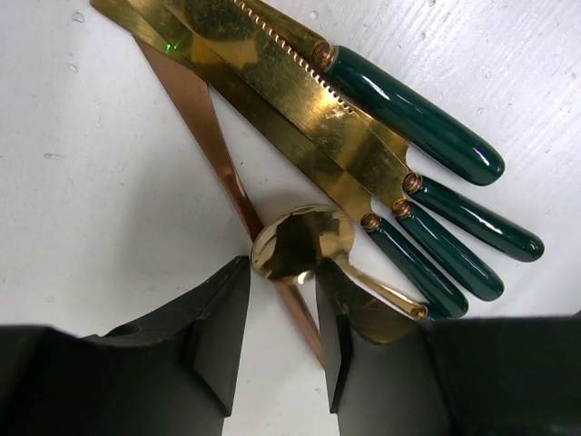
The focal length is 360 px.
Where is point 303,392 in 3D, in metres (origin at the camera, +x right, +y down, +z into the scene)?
(0.006, 0.102, 0.213)

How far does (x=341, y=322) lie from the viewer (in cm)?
7.9

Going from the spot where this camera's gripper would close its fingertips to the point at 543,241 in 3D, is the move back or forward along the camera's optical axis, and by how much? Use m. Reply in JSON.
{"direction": "forward", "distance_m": 0.022}

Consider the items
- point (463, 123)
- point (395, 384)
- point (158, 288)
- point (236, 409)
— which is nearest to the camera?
point (395, 384)

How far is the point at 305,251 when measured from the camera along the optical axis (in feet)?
0.45

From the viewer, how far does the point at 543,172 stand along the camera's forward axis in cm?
14.8

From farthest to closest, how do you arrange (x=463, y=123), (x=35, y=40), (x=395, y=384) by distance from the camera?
(x=463, y=123), (x=35, y=40), (x=395, y=384)

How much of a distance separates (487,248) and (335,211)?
85mm

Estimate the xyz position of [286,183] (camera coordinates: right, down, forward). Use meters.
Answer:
(-0.002, -0.015, 0.132)

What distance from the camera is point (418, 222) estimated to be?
0.473 feet

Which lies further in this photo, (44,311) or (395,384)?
(44,311)

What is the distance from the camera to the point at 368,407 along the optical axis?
0.199 ft

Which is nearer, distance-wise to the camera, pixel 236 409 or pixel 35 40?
pixel 35 40

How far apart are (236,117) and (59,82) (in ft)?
0.17

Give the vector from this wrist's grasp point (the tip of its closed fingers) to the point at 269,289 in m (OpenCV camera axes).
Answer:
(-0.005, 0.014, 0.011)

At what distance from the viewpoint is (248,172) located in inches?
5.00

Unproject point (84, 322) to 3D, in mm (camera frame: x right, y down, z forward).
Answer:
(-92, 44, 156)

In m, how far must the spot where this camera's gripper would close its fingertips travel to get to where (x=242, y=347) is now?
0.06

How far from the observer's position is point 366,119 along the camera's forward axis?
0.396 ft

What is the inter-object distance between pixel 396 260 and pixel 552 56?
92mm

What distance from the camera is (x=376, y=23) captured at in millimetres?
106

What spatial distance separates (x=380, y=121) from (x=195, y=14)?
0.07 meters

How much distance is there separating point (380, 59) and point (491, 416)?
0.355 feet

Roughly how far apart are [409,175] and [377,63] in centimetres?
4.5

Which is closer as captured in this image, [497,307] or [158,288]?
[158,288]

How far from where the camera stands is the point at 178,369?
63mm

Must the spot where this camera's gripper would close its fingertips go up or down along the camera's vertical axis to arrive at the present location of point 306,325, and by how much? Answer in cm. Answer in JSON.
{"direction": "down", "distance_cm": 3.5}
